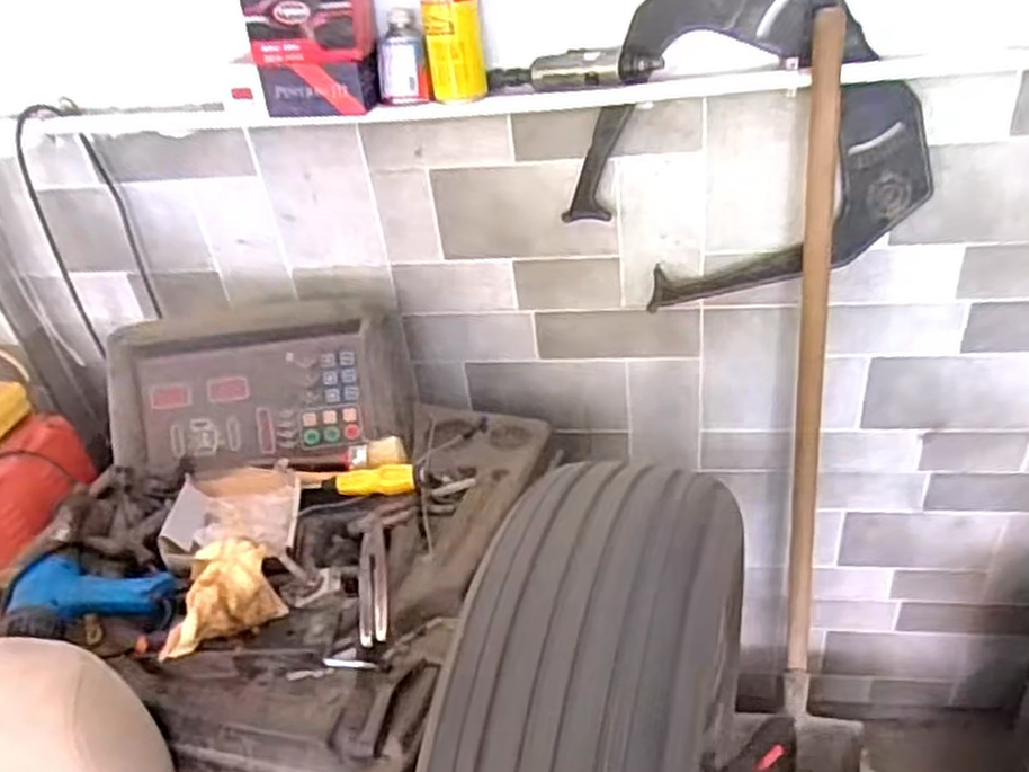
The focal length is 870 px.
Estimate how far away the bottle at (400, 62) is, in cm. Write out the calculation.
Edges: (397, 7), (406, 105)
Real size across the view ~ 12.0 cm
Size in the image = sqrt((406 - 397)**2 + (105 - 7)**2) = 98 px
Distance = focal length * real size / size in the image = 870 * 12.0 / 98 = 106.5 cm
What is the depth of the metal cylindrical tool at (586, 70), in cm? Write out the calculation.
Edges: (487, 78), (664, 60)
Real size across the view ~ 21.2 cm
Size in the image = sqrt((664 - 487)**2 + (78 - 60)**2) = 178 px
Distance = focal length * real size / size in the image = 870 * 21.2 / 178 = 103.6 cm
